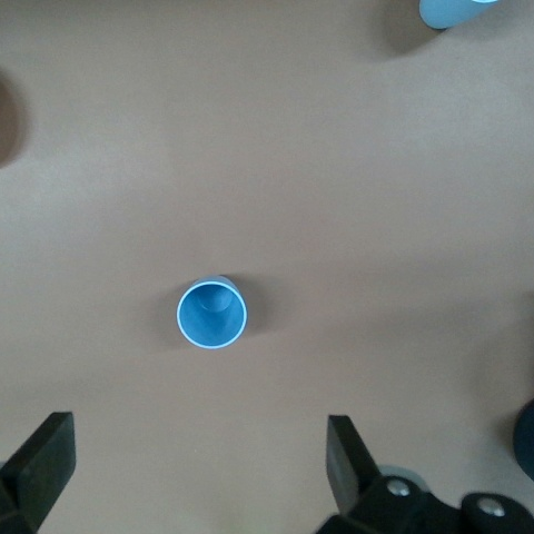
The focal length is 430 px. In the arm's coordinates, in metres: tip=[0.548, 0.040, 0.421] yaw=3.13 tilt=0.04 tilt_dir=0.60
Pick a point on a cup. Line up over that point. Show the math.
Cup: pixel (211, 314)
Spot straight below the gripper: (231, 270)
Offset right in the picture: about -0.026 m
Offset up in the picture: about -0.057 m
Picture right, in the arm's axes = (cos(yaw), sin(yaw)) = (cos(3.13), sin(3.13)) = (-1.000, 0.012)
Picture up, in the arm's axes = (-sin(yaw), cos(yaw)) = (-0.012, -1.000)
Move = offset right * picture right + offset up * picture up = -0.026 * (-1.000, 0.012) + (-0.057) * (-0.012, -1.000) = (0.027, 0.057) m
Target = tip + move = (0.548, 0.040) + (0.027, 0.057) = (0.575, 0.097) m
Distance to move = sqrt(0.027^2 + 0.057^2) = 0.063 m
Lined up already (within 0.02 m)? 0.063 >= 0.02, so no
